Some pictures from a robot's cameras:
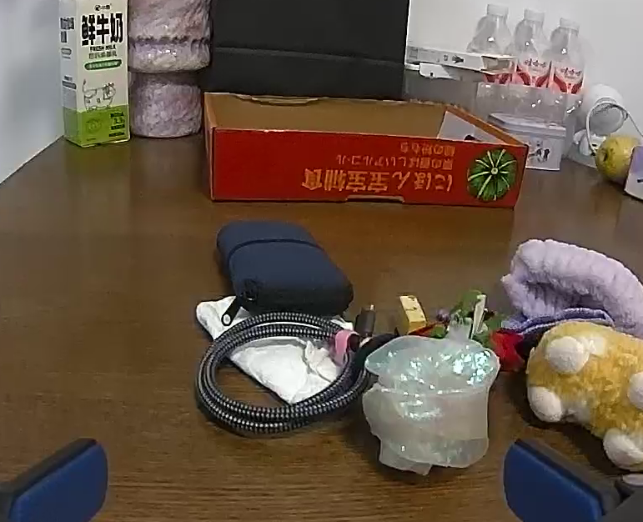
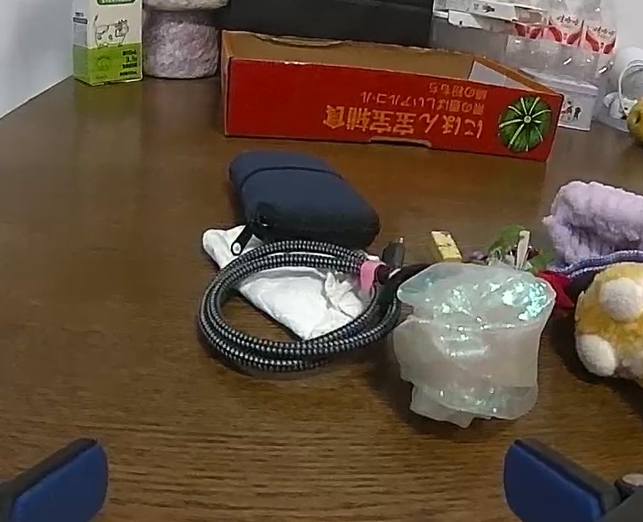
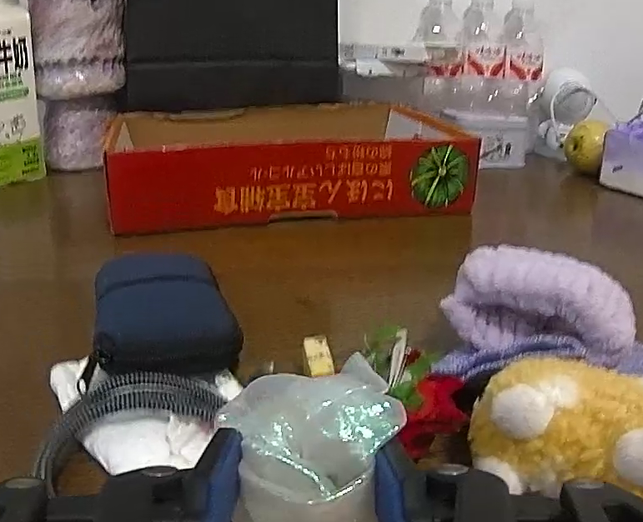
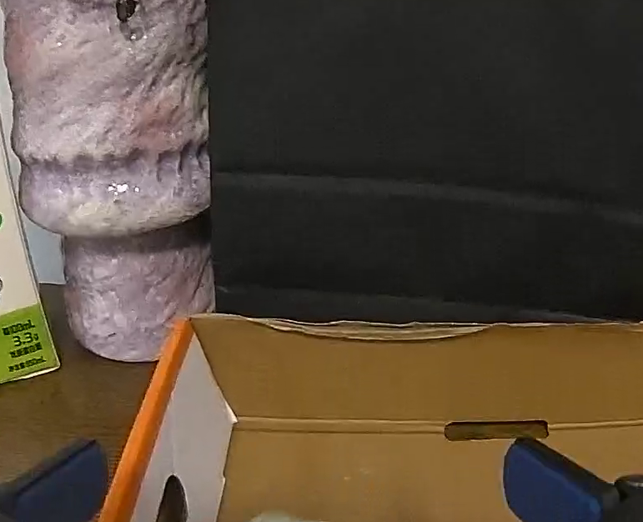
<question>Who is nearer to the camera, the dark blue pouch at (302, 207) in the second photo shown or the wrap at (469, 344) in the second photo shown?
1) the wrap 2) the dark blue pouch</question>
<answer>1) the wrap</answer>
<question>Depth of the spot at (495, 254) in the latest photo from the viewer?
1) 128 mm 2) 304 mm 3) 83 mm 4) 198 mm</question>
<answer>2) 304 mm</answer>
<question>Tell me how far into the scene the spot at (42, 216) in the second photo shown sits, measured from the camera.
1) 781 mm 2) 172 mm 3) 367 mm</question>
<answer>3) 367 mm</answer>
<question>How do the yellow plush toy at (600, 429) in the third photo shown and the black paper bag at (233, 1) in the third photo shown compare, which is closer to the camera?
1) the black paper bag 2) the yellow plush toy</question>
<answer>2) the yellow plush toy</answer>
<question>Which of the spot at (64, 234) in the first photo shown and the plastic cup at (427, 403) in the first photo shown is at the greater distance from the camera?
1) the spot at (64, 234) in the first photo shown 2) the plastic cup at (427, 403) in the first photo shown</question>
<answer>1) the spot at (64, 234) in the first photo shown</answer>
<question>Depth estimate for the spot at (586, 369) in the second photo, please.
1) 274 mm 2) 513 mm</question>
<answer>1) 274 mm</answer>
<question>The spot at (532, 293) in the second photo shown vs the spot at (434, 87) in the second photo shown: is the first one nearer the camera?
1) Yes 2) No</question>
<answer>1) Yes</answer>
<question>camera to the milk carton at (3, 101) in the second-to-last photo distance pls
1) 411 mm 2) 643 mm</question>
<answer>2) 643 mm</answer>
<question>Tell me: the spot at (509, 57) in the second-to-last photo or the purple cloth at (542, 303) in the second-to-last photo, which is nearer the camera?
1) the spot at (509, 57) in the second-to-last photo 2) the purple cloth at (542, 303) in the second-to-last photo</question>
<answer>2) the purple cloth at (542, 303) in the second-to-last photo</answer>
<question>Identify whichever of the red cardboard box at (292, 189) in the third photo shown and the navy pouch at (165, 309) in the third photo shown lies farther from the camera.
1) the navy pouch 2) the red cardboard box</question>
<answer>2) the red cardboard box</answer>
